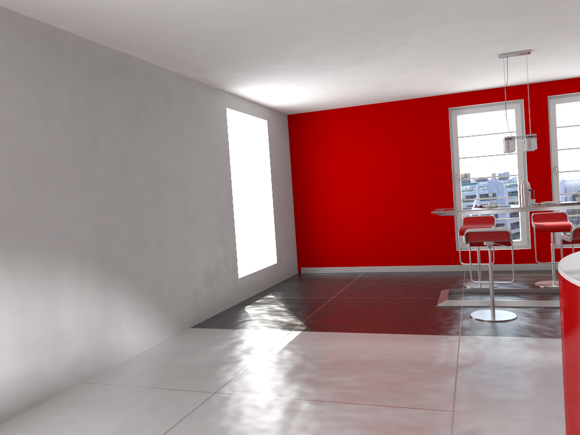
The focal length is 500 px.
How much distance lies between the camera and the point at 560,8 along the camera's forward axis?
3.99 metres

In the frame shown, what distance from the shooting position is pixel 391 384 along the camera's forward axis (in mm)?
3261

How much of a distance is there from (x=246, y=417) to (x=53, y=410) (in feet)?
4.23

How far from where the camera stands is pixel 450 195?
741 centimetres

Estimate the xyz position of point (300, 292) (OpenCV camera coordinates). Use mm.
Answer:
(138, 986, 6601)

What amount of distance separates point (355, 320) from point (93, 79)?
321cm

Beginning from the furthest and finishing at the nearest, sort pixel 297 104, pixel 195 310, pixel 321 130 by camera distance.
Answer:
pixel 321 130, pixel 297 104, pixel 195 310

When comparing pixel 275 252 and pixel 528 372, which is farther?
pixel 275 252

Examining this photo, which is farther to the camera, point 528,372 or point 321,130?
point 321,130

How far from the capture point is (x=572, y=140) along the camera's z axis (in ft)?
22.7

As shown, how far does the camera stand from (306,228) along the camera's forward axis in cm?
820

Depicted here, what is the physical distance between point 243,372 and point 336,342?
941 mm

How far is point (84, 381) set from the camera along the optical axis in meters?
3.72

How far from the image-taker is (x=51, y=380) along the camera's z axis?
135 inches

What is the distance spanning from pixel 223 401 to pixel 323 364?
881mm

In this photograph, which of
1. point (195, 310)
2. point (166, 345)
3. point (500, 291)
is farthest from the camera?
point (500, 291)

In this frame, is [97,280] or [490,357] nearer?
[490,357]

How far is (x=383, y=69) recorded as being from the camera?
5572mm

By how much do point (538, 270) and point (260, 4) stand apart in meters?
5.58

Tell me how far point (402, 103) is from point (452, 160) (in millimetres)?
1129

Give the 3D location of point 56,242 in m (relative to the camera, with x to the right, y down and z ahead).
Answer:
(-1.64, 0.18, 3.54)

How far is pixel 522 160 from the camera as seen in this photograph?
7147 millimetres

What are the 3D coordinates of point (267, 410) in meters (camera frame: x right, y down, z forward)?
(-0.14, 1.15, 2.99)
